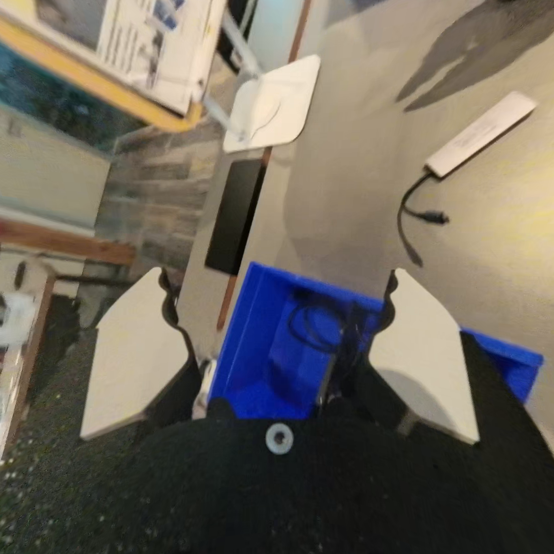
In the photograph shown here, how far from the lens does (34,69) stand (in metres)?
2.52

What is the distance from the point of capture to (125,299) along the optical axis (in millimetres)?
95

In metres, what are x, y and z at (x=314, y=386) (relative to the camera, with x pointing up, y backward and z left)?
(-0.162, -0.344, -0.056)

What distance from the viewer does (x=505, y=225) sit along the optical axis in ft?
0.83

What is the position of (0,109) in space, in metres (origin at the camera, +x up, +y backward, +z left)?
(1.680, -2.327, 2.769)

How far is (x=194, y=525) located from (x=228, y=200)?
1.768 ft

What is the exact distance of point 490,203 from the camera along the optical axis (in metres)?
0.26

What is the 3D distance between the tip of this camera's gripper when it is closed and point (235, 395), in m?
0.28

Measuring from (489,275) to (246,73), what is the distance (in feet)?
2.11

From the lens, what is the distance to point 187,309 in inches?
21.75

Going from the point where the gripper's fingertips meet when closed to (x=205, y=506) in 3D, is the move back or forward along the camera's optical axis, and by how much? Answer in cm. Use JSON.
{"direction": "back", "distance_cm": 10.3}

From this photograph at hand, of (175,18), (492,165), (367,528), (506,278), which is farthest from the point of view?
(175,18)

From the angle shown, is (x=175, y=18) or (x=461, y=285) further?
(x=175, y=18)

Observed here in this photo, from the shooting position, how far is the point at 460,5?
0.31 m

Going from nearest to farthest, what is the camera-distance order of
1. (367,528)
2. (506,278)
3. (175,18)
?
(367,528), (506,278), (175,18)

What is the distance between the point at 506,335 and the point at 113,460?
331mm

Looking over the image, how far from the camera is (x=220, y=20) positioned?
349 mm

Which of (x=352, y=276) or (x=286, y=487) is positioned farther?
(x=352, y=276)

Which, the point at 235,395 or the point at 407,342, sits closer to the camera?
the point at 407,342

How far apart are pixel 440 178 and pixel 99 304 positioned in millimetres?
3267

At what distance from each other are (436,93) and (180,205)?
1.98 metres

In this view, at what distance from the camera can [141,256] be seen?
7.268ft

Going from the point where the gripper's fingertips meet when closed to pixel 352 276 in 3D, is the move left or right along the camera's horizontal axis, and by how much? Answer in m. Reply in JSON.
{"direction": "right", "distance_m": 0.110}

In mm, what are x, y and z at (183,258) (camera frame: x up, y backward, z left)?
(144, -1822, 736)

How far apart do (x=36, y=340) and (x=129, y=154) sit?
2476 mm

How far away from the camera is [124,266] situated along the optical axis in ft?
7.87

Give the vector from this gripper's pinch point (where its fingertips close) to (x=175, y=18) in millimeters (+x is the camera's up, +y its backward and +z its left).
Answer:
(353, -181, 143)
